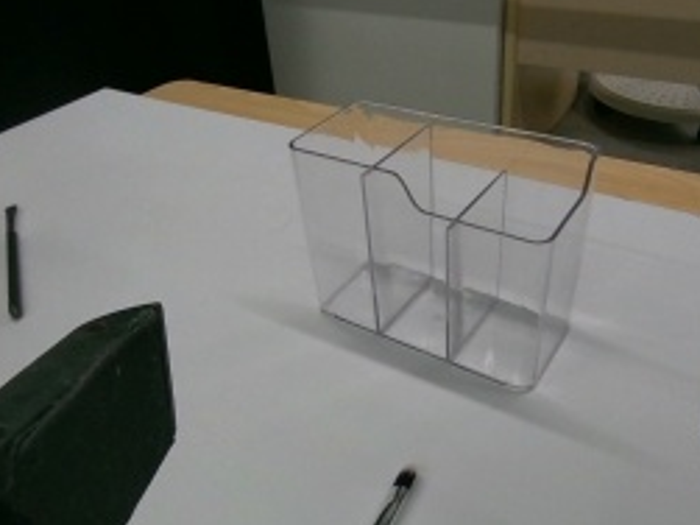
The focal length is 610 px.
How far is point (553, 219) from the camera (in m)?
0.280
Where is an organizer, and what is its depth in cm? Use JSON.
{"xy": [469, 280], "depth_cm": 26.1}
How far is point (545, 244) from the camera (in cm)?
23.0
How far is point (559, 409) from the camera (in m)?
0.276
